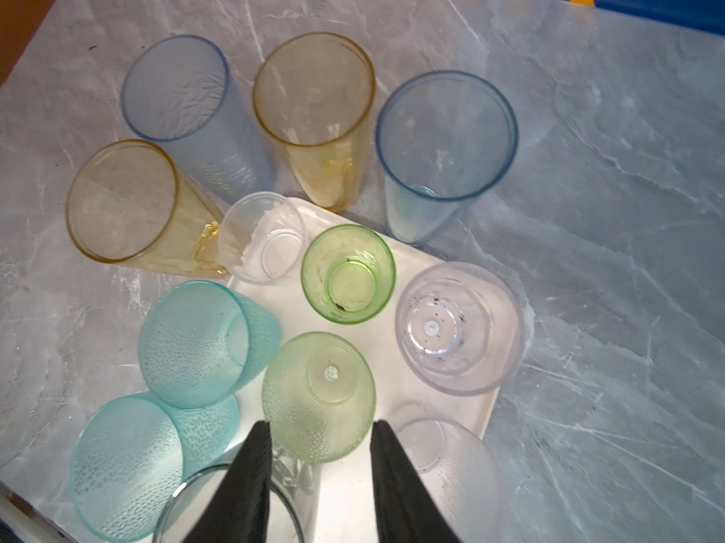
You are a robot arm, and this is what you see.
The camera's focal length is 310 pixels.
If you walked around to the far side and faced the camera, would the pale blue tumbler @ (x=171, y=72) be on your right or left relative to the dimpled green tumbler @ (x=319, y=387)?

right

Which way would a fan aimed from the dimpled green tumbler @ (x=319, y=387) at the pale blue tumbler @ (x=171, y=72) push the air, right or left as seen by the camera?

left

In a coordinate system for this image where y increases upward, would the pale blue tumbler @ (x=171, y=72) get a higher y value than the dimpled green tumbler @ (x=319, y=387)?

yes

